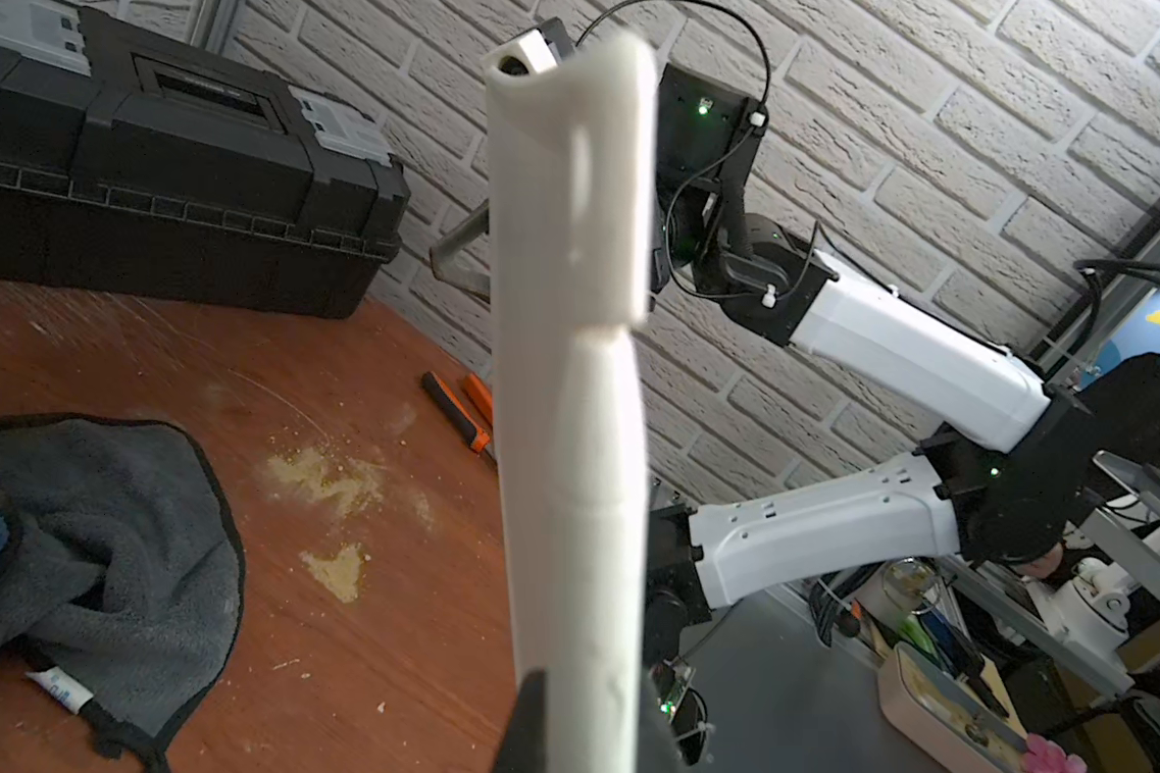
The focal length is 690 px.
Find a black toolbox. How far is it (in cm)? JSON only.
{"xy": [92, 156], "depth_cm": 53.3}
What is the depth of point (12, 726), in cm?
35.7
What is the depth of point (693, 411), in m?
0.84
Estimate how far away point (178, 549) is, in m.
0.45
